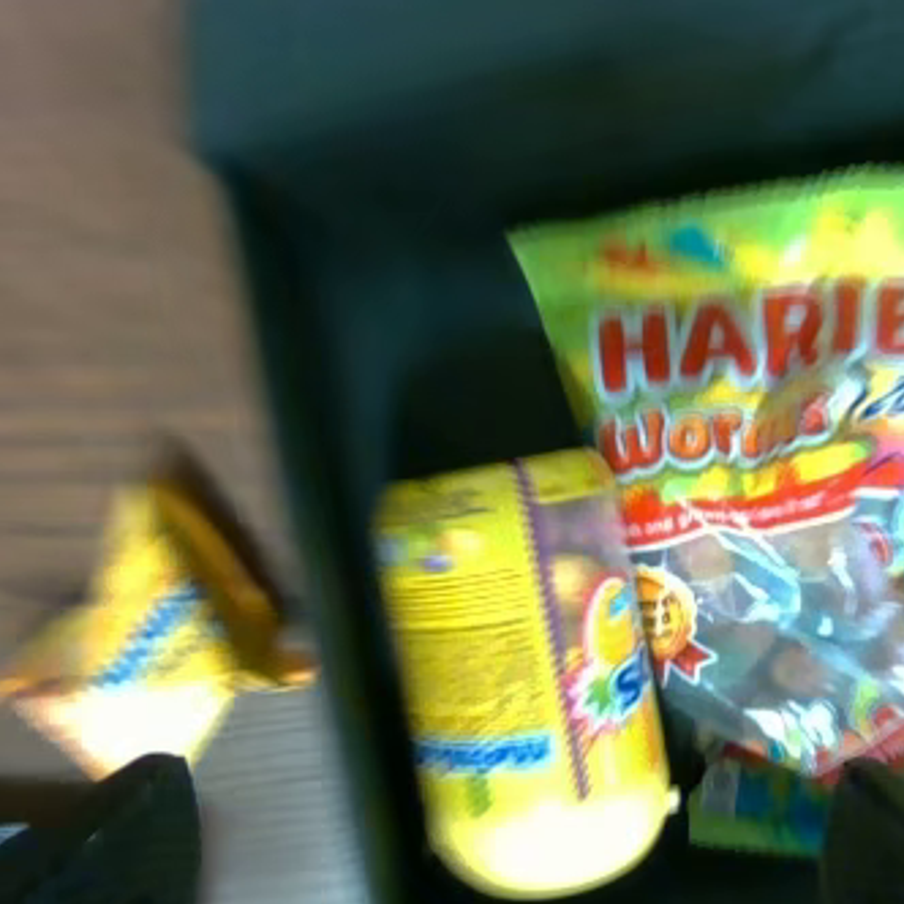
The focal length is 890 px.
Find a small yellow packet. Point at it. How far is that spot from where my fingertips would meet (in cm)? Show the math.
Where the fingertips would meet: at (493, 804), depth ≈ 9.5 cm
Small yellow packet: at (123, 682), depth ≈ 20.1 cm
Ahead = object depth − fingertip depth = 20.1 − 9.5 = 10.6 cm
Right of the fingertips ≈ -8.5 cm
Down from the fingertips ≈ 1.0 cm
Total distance = √(ahead² + right² + down²) = √(10.6² + (-8.5)² + 1.0²) = 13.6 cm
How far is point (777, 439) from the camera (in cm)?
20.4
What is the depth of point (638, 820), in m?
0.18
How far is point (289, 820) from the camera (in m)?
0.24
